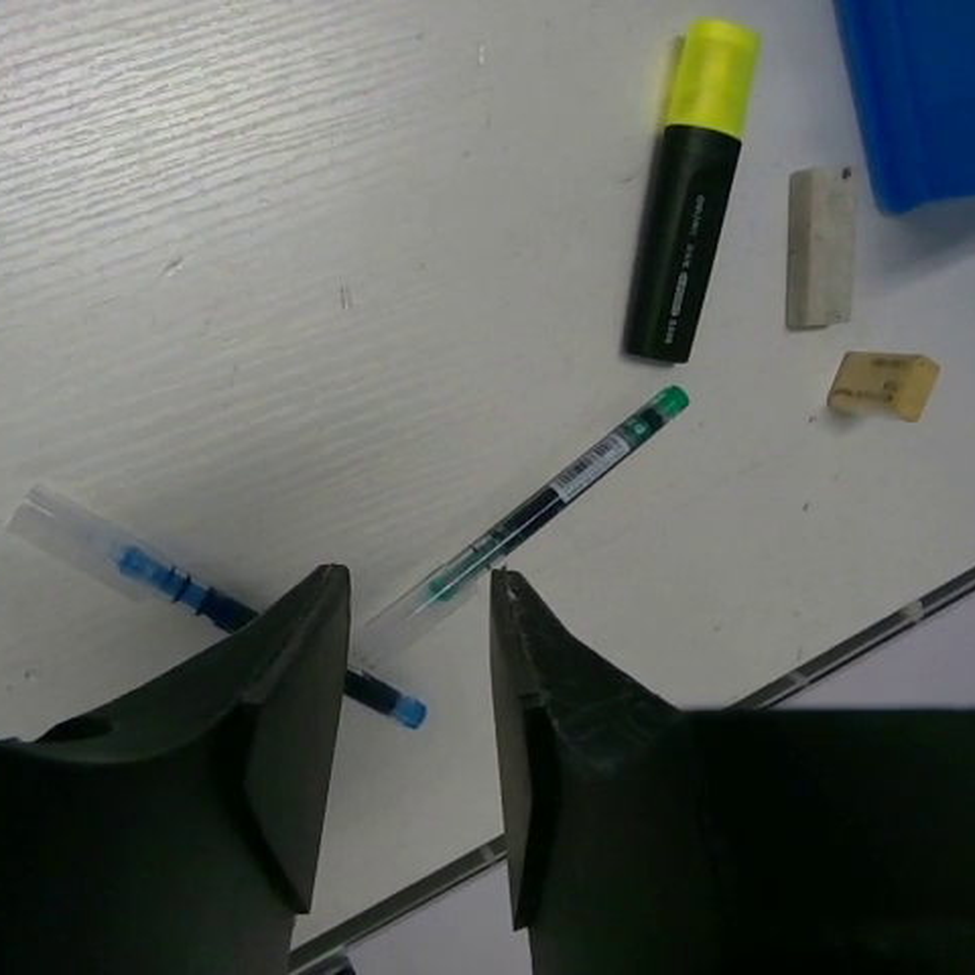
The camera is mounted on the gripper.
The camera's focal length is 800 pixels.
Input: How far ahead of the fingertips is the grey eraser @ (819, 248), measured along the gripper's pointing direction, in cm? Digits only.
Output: 16.2
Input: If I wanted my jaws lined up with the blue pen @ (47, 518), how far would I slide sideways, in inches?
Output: left by 4.2
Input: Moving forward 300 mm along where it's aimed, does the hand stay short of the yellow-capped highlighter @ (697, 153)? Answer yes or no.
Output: no
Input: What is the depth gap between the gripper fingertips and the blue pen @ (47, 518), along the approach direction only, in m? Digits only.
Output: 0.053
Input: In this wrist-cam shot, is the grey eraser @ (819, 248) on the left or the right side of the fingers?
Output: right
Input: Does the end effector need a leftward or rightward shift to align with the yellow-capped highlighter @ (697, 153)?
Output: right
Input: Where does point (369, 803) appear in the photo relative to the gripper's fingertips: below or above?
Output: below
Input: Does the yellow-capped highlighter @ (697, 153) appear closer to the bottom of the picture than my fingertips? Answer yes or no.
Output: no
